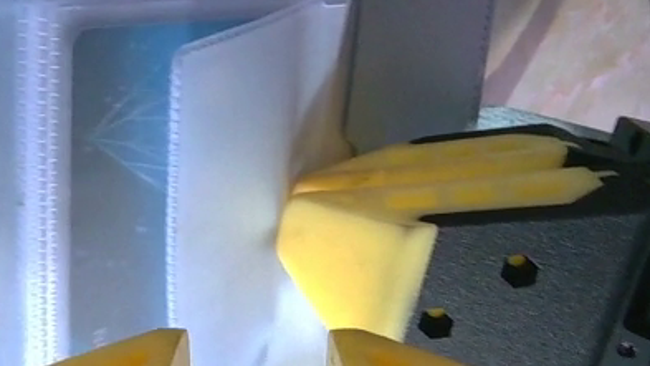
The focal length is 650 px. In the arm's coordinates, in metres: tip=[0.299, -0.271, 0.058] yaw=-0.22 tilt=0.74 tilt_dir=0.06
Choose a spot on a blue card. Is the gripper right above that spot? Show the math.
Blue card: pixel (126, 118)
Spot straight below the gripper: (140, 235)
Offset right in the picture ~ -0.002 m
Offset up in the picture ~ 0.023 m
Picture right, in the arm's axes = (cos(yaw), sin(yaw)) = (cos(-0.22), sin(-0.22)) = (0.976, -0.218)
Picture up, in the arm's axes = (-sin(yaw), cos(yaw)) = (0.218, 0.976)
Move = offset right * picture right + offset up * picture up = -0.002 * (0.976, -0.218) + 0.023 * (0.218, 0.976) = (0.003, 0.023) m
Target = tip + move = (0.299, -0.271) + (0.003, 0.023) = (0.302, -0.248) m
Length of the move = sqrt(0.003**2 + 0.023**2) = 0.023 m
Lined up (within 0.02 m)? 0.023 >= 0.02, so no
